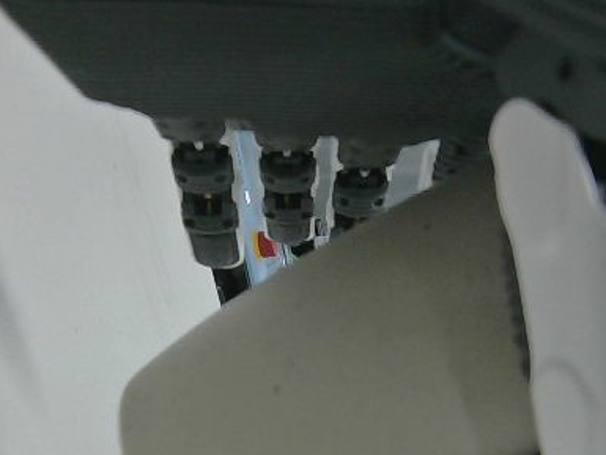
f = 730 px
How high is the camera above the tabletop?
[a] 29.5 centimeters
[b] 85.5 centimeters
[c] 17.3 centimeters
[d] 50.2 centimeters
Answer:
c
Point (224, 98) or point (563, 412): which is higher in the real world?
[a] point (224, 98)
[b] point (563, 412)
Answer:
b
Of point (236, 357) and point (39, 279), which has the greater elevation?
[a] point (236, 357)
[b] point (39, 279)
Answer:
a
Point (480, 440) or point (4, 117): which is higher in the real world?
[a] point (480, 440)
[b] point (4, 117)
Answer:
a
